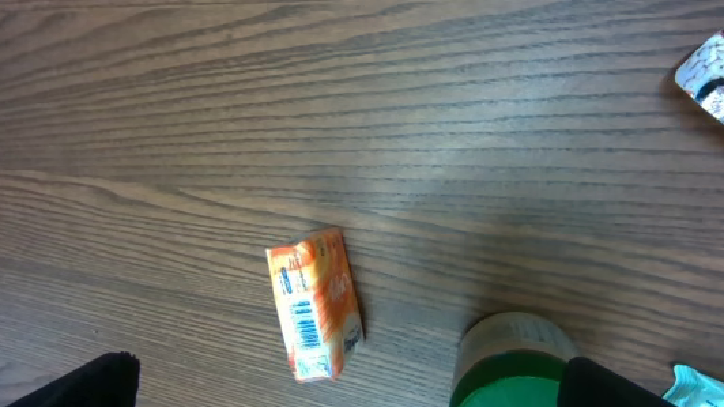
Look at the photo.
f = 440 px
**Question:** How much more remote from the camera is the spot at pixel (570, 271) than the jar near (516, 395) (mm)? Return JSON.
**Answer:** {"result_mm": 74}

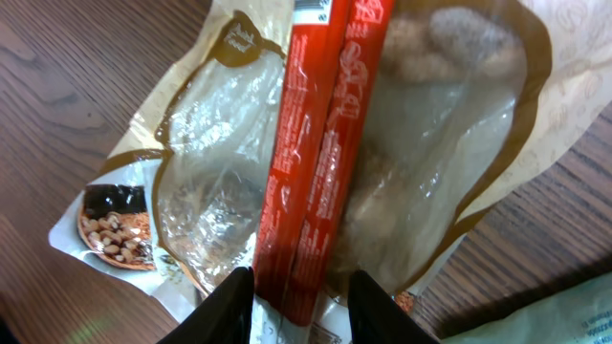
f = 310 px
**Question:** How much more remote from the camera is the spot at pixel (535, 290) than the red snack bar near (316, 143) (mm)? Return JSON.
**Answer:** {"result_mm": 24}

